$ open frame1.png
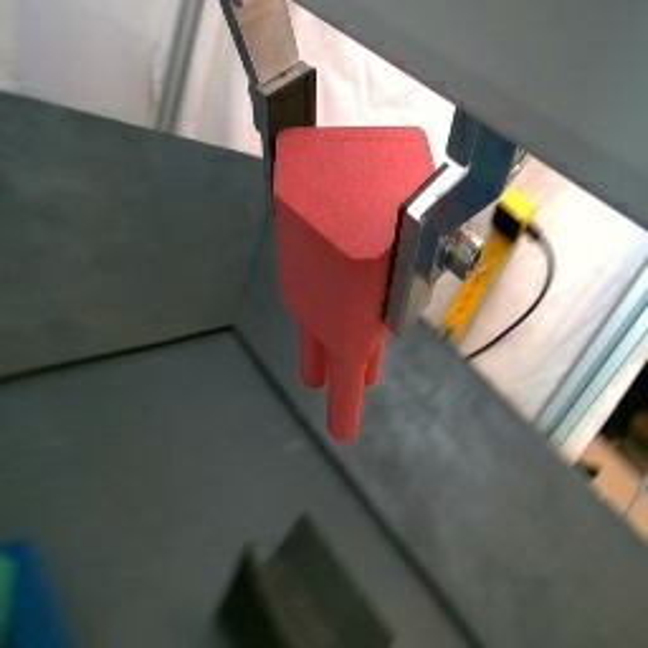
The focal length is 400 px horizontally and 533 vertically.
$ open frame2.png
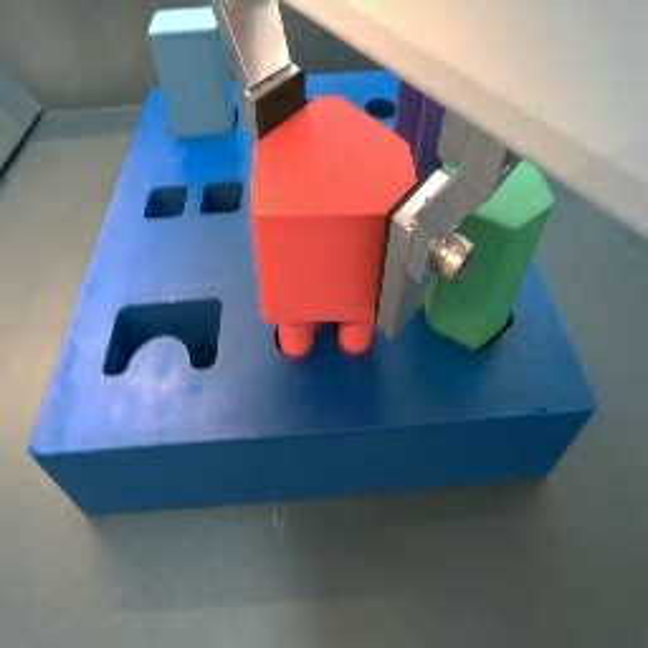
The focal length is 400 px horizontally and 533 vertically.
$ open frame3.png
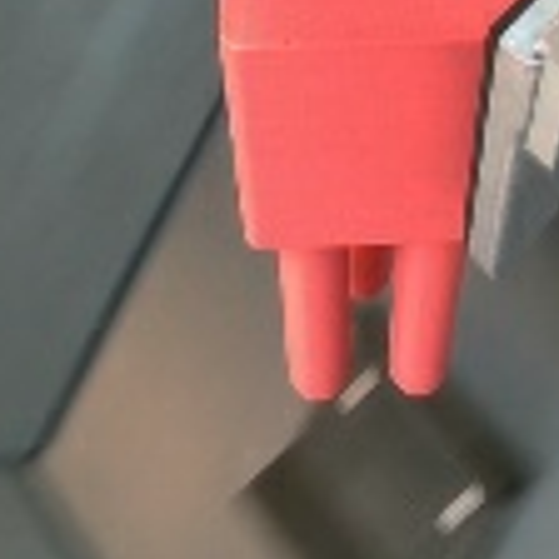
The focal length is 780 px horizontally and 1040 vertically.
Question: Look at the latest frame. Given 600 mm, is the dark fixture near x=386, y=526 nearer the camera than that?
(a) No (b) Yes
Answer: b

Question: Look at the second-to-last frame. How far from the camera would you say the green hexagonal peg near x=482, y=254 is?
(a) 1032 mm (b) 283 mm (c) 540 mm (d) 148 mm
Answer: d

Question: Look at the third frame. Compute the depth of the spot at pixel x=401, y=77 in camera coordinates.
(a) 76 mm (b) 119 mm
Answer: b

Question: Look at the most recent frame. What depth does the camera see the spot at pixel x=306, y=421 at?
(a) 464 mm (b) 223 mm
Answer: a

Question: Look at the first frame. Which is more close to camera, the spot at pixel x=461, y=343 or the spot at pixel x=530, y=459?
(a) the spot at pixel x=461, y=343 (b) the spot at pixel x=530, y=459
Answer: b

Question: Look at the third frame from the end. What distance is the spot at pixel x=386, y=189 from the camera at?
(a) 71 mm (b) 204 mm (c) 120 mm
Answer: c

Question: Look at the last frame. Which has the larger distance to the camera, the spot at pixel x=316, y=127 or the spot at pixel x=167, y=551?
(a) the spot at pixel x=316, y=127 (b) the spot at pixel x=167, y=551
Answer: b

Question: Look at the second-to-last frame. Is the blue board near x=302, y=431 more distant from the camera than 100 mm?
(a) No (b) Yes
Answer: b

